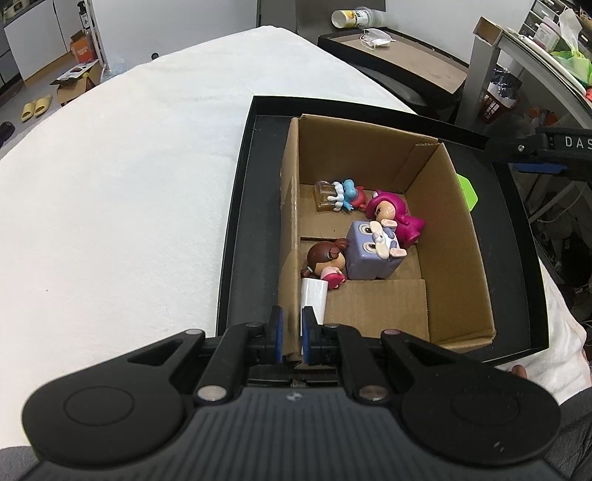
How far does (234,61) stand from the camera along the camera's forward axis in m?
0.443

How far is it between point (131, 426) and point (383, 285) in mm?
245

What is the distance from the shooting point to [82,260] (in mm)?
251

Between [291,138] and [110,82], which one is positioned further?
[110,82]

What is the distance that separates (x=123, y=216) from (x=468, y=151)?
516mm

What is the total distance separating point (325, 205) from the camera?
277mm

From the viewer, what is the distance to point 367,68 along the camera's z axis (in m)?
0.512

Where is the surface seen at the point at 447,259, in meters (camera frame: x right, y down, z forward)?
(0.140, 0.011, 0.224)

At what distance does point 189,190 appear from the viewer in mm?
302

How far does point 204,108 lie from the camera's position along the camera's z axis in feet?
1.219

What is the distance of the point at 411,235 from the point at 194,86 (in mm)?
416

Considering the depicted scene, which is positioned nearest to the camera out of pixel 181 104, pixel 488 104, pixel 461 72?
pixel 181 104

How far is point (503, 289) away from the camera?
0.930 feet

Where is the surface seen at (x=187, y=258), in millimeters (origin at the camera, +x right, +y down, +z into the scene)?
(-106, 11, 265)

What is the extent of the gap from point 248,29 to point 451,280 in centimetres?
176.2

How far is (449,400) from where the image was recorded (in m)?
0.049

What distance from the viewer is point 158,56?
1092mm

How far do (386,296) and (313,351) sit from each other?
16.9 centimetres

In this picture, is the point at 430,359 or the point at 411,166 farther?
the point at 411,166

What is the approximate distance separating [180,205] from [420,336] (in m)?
0.288

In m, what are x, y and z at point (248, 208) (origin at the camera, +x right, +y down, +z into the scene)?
(-0.048, -0.041, 0.294)

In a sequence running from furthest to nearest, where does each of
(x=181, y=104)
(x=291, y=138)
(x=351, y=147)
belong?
(x=181, y=104), (x=351, y=147), (x=291, y=138)

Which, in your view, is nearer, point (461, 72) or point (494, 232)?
point (494, 232)
